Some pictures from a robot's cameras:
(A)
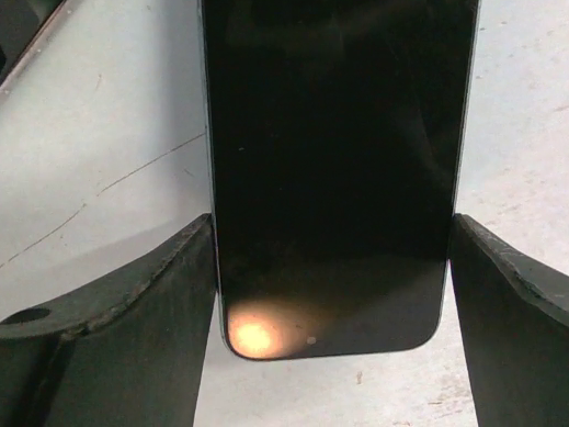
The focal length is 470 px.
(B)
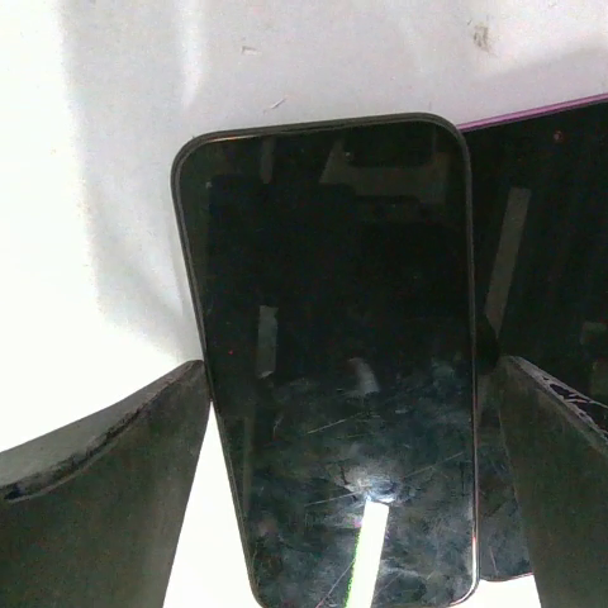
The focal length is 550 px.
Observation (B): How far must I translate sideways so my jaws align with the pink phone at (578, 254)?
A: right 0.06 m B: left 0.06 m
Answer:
A
